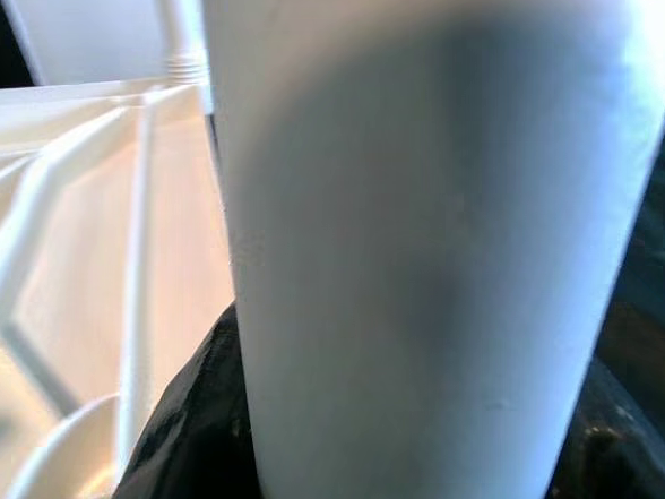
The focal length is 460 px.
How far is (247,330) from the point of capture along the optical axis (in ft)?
0.187

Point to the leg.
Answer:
(426, 248)

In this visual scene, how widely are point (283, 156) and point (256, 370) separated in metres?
0.027

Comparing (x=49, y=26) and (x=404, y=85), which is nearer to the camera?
(x=404, y=85)

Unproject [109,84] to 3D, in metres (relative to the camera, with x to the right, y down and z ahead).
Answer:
(-0.177, -0.131, 0.360)

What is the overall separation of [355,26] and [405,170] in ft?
0.046

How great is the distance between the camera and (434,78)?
0.042m

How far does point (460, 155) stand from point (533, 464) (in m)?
0.039

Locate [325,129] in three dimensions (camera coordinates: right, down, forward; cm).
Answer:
(-0.1, -1.2, 4.6)

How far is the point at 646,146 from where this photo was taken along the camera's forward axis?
5.0 cm

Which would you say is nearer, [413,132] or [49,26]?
[413,132]

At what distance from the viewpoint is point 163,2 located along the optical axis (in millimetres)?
413

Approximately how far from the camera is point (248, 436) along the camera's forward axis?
0.198 ft

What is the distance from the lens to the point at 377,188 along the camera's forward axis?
0.152 ft

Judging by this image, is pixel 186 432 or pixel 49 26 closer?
pixel 186 432

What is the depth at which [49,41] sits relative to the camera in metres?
0.450

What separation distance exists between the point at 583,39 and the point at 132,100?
36.0 cm

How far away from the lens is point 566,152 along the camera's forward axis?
0.151ft
